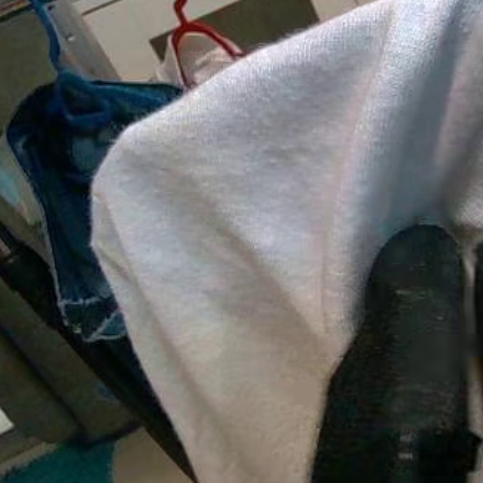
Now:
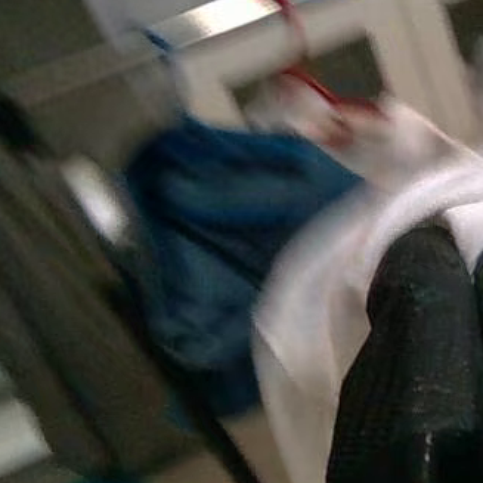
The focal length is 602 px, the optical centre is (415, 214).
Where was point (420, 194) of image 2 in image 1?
moved
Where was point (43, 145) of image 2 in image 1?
out of view
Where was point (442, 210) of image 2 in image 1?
moved
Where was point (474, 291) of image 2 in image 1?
on the gripper
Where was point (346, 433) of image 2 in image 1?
on the gripper
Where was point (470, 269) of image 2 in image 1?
on the gripper
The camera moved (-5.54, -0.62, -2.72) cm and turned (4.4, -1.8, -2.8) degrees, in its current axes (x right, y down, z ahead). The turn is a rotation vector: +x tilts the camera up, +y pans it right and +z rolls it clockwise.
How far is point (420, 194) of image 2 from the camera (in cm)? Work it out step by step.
Match in image 1: it moved, so can't triangulate
Depth ≈ 9.3 cm
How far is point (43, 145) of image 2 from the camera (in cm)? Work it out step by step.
Match in image 1: out of view, so can't triangulate
Depth ≈ 46.3 cm
